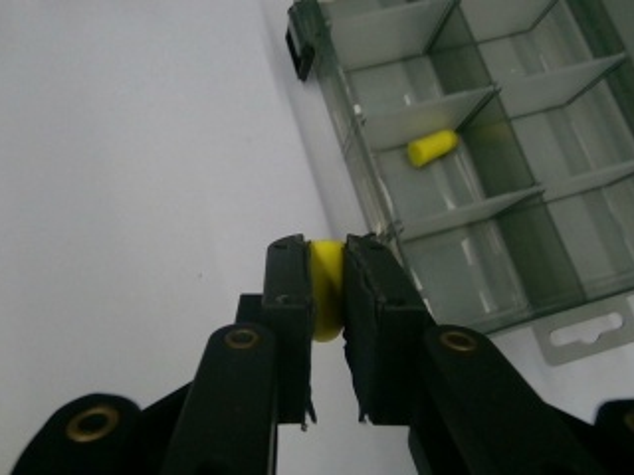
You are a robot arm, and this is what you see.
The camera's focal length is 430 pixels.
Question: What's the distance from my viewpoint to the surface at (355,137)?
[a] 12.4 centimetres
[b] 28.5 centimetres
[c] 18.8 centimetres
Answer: [c]

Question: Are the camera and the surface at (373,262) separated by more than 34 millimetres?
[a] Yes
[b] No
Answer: [a]

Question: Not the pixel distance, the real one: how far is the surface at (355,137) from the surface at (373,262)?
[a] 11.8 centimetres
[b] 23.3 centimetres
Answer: [a]

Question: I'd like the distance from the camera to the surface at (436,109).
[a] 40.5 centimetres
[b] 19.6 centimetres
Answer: [b]

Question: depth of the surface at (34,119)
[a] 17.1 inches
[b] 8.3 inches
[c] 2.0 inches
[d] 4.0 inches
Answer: [b]

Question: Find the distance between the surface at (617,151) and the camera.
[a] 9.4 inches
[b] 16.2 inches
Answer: [a]

